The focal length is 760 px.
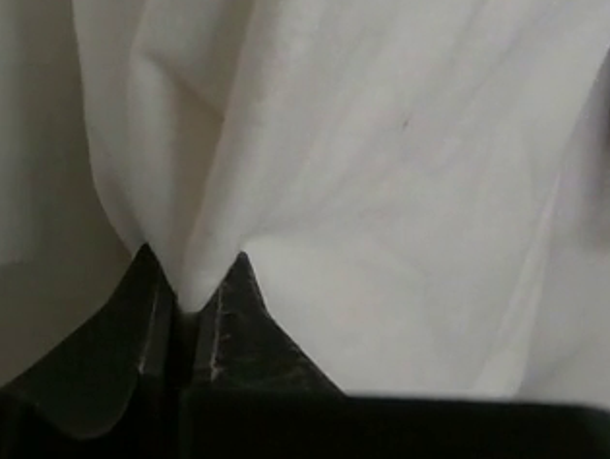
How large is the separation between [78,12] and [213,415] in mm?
115

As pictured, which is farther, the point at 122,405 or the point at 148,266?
the point at 148,266

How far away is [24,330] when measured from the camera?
0.150 meters

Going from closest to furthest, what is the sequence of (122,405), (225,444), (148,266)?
(225,444)
(122,405)
(148,266)

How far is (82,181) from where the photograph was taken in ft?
0.503

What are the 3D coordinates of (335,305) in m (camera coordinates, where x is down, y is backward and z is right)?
(0.019, -0.201, 0.008)

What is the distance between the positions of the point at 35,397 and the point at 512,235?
210mm

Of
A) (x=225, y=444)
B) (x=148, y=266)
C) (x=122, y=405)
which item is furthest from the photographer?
(x=148, y=266)

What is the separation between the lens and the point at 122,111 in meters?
0.138

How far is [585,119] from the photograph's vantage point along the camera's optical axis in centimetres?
42.7

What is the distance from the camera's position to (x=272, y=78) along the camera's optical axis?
4.85 inches

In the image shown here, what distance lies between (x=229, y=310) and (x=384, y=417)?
0.073 metres

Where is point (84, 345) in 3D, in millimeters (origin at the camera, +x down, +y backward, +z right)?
(14, -92, -27)

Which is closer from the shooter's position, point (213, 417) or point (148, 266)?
point (213, 417)

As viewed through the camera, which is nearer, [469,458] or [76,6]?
[469,458]

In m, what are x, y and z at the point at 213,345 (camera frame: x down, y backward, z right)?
(0.014, -0.093, -0.011)

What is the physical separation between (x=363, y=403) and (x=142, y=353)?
60 mm

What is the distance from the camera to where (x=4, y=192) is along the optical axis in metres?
0.139

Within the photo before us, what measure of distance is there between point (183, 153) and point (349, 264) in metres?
0.079

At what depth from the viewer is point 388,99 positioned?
0.605ft

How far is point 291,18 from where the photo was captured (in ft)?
0.400

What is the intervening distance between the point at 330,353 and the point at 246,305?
0.097 m

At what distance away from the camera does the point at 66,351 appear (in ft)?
0.296
